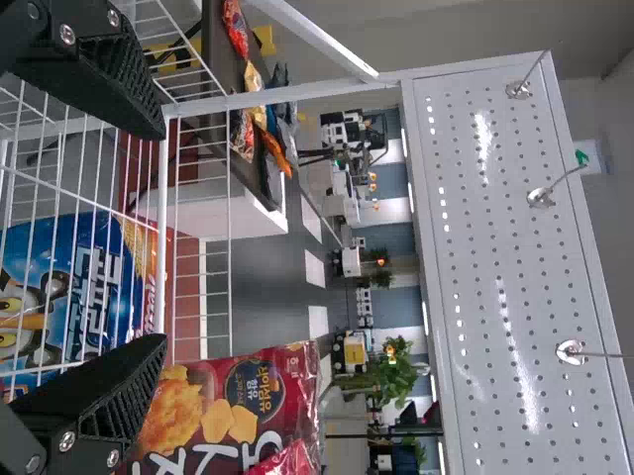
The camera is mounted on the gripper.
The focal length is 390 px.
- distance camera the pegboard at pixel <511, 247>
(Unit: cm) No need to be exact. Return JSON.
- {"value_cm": 45}
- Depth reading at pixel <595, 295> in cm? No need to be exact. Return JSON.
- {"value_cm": 43}
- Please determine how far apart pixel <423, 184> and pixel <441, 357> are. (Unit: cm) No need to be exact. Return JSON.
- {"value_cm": 21}
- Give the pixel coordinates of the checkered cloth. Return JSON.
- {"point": null}
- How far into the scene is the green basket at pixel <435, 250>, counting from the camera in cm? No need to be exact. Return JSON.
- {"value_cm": null}
